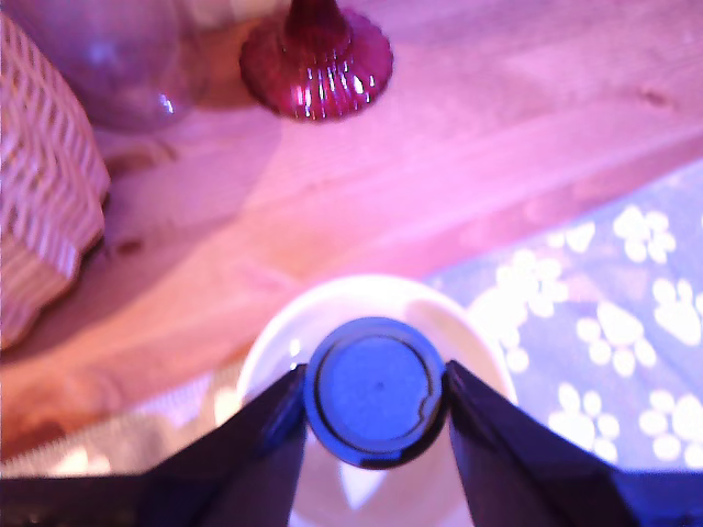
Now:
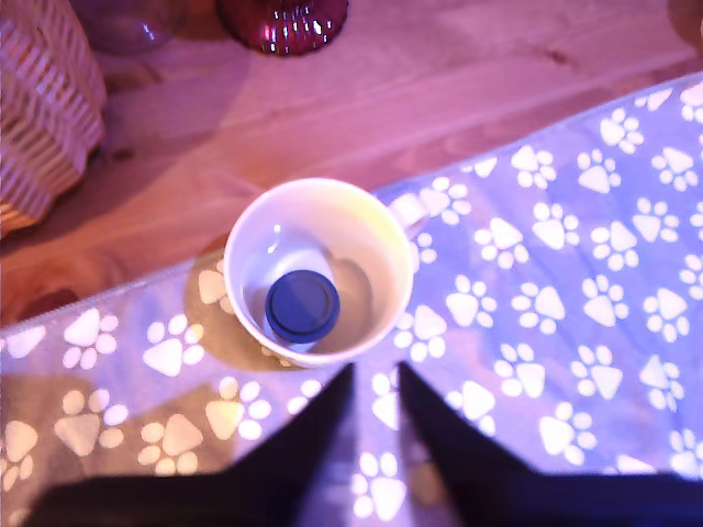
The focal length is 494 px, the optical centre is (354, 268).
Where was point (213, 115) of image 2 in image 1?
[238, 194]
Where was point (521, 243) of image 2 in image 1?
[642, 337]
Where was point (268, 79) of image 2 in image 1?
[302, 148]
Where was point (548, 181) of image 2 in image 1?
[667, 252]
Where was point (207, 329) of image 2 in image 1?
hidden
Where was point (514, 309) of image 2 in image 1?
[645, 432]
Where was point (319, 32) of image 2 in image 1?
[360, 91]
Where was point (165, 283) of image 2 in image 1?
[172, 412]
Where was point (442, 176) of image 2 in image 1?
[524, 251]
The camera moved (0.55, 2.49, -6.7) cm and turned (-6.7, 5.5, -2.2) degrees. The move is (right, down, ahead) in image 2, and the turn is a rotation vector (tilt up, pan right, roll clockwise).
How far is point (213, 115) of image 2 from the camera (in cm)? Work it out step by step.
Match in image 1: (238, 194)
Lens distortion: small
With the camera's turn undone = (238, 194) rotated by (6.7, -5.5, 2.2) degrees = (187, 125)
Shift in x = 187 − 213 = -26 px
Pixels from centre = 187 − 354 = -167 px
Depth = (focal length × move right − pixels from centre × move ahead) ÷ shift = (494 × 0.55 − (-167) × (-6.7)) ÷ (-26) = (271.7 − 1118.9) ÷ (-26) = -847.2 ÷ (-26) = 32.6 cm
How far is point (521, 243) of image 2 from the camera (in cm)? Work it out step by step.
Match in image 1: (642, 337)
Lens distortion: small
With the camera's turn undone = (642, 337) rotated by (6.7, -5.5, 2.2) degrees = (578, 286)
Shift in x = 578 − 521 = 57 px
Pixels from centre = 578 − 354 = 224 px
Depth = (focal length × move right − pixels from centre × move ahead) ÷ shift = (494 × 0.55 − 224 × (-6.7)) ÷ 57 = (271.7 − (-1500.8)) ÷ 57 = 1772.5 ÷ 57 = 31.1 cm
